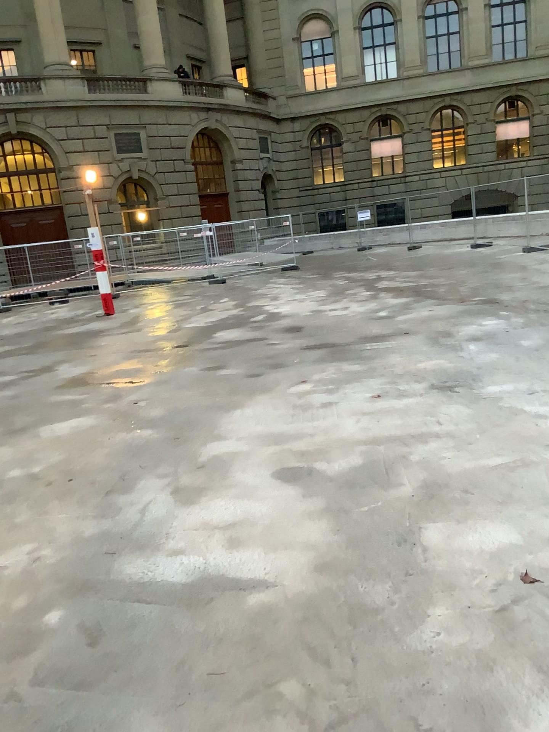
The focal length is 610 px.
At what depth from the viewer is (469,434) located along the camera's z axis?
150 inches

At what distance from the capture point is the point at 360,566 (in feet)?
8.54

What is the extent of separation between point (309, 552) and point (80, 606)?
1017mm

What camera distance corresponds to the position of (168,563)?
282 cm

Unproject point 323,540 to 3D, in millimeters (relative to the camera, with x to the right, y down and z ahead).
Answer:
(233, 853, 2836)

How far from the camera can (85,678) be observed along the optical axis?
2168mm

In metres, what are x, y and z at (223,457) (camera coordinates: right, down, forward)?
(-0.33, 0.65, 3.96)

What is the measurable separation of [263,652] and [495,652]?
31.4 inches

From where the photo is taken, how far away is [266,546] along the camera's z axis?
2.86 meters

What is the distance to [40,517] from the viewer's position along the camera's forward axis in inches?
136

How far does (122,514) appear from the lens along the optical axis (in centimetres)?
334

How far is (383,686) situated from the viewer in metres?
1.96

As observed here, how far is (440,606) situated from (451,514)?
26.1 inches

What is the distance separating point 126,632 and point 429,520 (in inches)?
56.5

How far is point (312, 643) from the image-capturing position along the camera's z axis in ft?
7.21

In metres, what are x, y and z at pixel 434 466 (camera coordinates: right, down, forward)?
(0.91, 0.61, 3.43)

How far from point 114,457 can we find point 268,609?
2090 mm
